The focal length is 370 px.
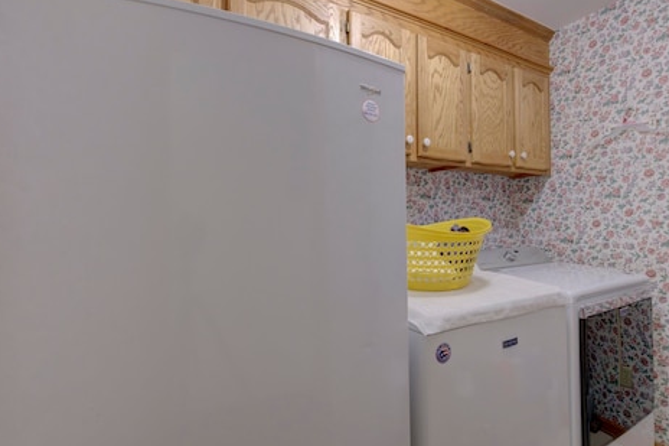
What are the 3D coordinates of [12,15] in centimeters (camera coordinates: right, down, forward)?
(-45, -29, 59)

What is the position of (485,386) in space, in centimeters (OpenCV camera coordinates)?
(46, 49, 106)

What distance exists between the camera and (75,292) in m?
0.61

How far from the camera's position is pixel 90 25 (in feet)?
2.01

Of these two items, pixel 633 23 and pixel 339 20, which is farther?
pixel 633 23

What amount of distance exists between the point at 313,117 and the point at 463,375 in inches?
32.0

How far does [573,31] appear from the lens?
2.10 meters

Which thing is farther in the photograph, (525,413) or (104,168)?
(525,413)

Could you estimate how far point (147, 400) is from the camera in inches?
24.8

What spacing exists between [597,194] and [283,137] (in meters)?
2.09

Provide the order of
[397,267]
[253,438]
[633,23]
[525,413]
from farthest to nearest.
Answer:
[633,23] > [525,413] > [397,267] > [253,438]

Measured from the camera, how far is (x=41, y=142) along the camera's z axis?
23.6 inches

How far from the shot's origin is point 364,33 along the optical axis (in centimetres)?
157

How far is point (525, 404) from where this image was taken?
115 cm

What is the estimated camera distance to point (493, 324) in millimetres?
1083

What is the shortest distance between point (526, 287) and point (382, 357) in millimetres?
760

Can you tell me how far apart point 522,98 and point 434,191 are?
76 centimetres

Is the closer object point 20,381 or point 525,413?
point 20,381

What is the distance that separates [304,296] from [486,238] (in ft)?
6.23

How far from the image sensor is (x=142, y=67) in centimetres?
63

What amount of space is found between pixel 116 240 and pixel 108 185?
0.08 m

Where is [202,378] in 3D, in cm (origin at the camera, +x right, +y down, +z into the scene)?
(-21, 26, 66)

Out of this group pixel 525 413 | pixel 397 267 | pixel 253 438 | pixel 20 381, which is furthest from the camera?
pixel 525 413
